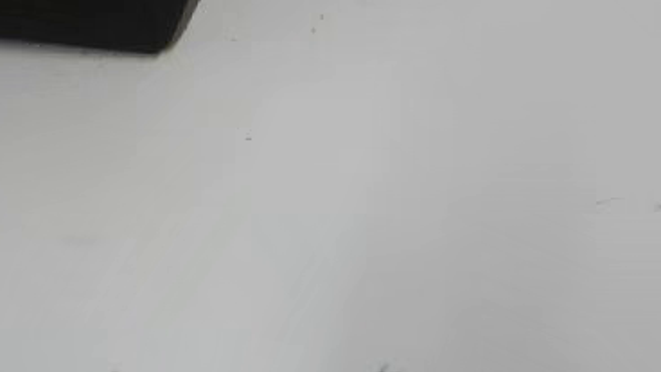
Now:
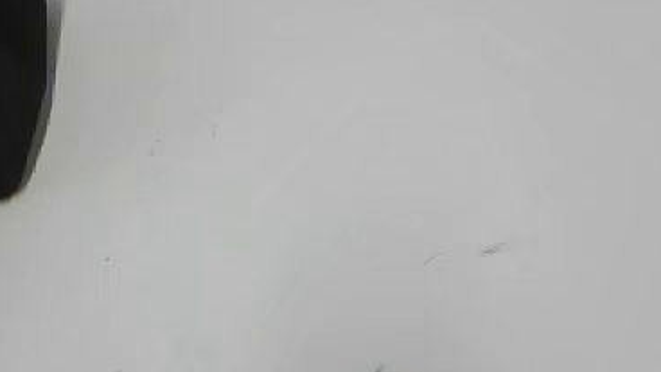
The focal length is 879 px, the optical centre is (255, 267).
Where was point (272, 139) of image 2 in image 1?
[447, 35]
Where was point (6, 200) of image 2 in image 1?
[153, 56]
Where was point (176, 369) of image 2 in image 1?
[301, 270]
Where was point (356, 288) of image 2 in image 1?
[509, 221]
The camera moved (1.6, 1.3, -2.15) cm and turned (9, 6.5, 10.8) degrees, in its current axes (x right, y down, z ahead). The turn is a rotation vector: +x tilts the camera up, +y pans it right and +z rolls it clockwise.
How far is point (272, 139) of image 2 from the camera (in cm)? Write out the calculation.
Match in image 1: (447, 35)
Lens distortion: small
Corrected for the turn = (447, 35) rotated by (-9, -6.5, -10.8) degrees = (309, 159)
Parallax in x = 309 - 272 = 37 px
Pixels from centre = 309 - 255 = 54 px
Depth = (focal length * move right - pixels from centre * move ahead) / parallax = (879 * 1.6 - 54 * (-2.15)) / 37 = (1406.4 - (-116.1)) / 37 = 1522.5 / 37 = 41.1 cm
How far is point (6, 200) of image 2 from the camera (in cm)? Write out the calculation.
Match in image 1: (153, 56)
Lens distortion: small
Corrected for the turn = (153, 56) rotated by (-9, -6.5, -10.8) degrees = (29, 226)
Parallax in y = 226 - 200 = 26 px
Pixels from centre = 226 - 267 = -41 px
Depth = (focal length * move down - pixels from centre * move ahead) / parallax = (879 * 1.3 - (-41) * (-2.15)) / 26 = (1142.7 - 88.15) / 26 = 1054.55 / 26 = 40.6 cm
